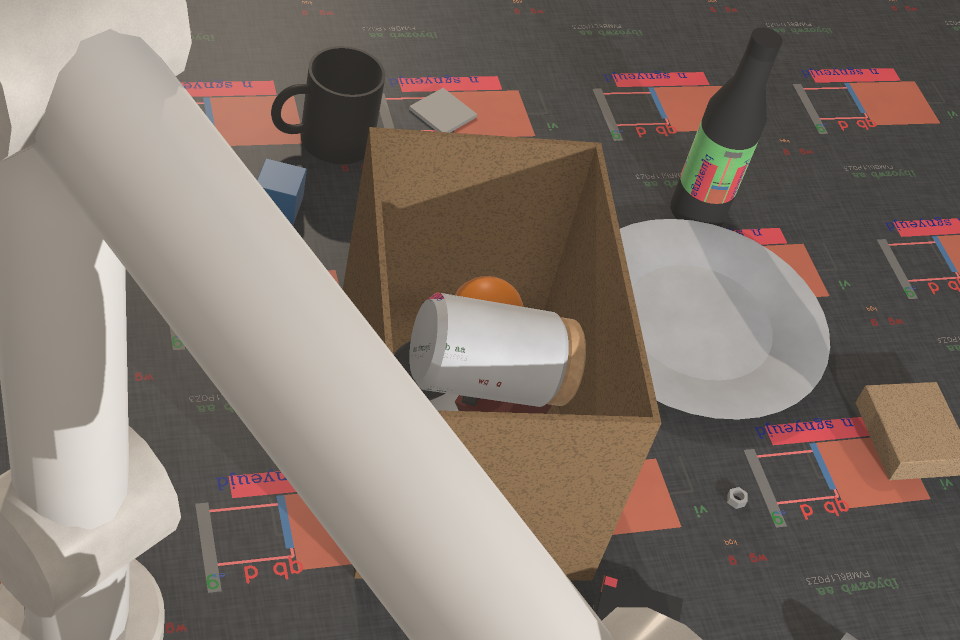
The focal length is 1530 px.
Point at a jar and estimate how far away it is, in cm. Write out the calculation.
Position in the image: (496, 351)
Edges: (411, 338), (584, 363)
Size in pixels = sqrt((584 - 411)^2 + (363 - 338)^2) = 175 px
Physical size: about 13.6 cm
Distance from the camera = focal length * physical size / size in pixels = 1530 * 13.6 / 175 = 118.9 cm
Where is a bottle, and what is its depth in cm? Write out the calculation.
Position in the image: (727, 136)
Edges: (703, 115), (758, 137)
Size in pixels = sqrt((758 - 703)^2 + (137 - 115)^2) = 59 px
Physical size: about 5.9 cm
Distance from the camera = focal length * physical size / size in pixels = 1530 * 5.9 / 59 = 153.0 cm
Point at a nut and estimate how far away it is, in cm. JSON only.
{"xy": [737, 493], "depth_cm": 136.4}
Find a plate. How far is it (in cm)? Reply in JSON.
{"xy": [723, 320], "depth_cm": 150.1}
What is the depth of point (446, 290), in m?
1.429
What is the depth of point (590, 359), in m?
1.295
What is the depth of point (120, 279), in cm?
86.0
